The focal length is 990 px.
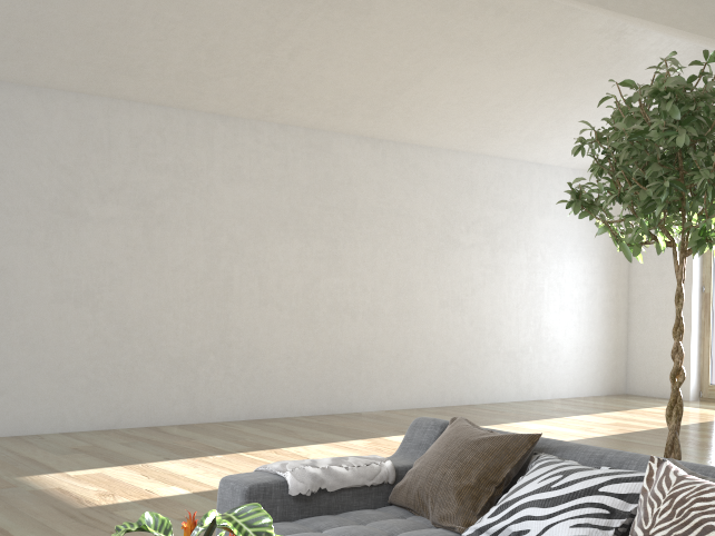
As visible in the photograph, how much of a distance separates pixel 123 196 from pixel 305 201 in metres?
1.78

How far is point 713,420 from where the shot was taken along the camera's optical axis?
9.48 metres

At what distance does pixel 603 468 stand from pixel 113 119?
653 cm

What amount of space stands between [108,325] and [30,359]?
2.21 ft

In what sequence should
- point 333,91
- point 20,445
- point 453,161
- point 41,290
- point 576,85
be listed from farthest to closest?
point 453,161
point 576,85
point 333,91
point 41,290
point 20,445

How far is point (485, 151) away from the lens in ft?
35.6

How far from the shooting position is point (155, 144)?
878cm

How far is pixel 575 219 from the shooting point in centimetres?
1174

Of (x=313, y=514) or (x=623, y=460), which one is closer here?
(x=623, y=460)

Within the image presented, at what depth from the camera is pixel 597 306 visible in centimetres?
1195

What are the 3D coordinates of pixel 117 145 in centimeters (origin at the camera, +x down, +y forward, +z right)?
(-102, 859, -199)

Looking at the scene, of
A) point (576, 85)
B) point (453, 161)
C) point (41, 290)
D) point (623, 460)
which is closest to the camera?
point (623, 460)

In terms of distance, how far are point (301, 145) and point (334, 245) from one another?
1.02 meters

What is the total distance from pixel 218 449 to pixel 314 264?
269cm

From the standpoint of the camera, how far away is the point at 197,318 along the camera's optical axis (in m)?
8.97

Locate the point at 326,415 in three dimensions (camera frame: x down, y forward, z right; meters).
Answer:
(1.44, 9.66, -0.29)

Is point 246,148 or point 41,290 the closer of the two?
point 41,290

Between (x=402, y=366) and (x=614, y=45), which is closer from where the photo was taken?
(x=614, y=45)

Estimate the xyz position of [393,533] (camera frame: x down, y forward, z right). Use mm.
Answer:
(852, 3151, 116)

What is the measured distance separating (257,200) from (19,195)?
82.3 inches

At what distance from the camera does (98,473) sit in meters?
6.46

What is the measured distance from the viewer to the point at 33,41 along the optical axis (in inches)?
302

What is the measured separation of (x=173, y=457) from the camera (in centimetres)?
708
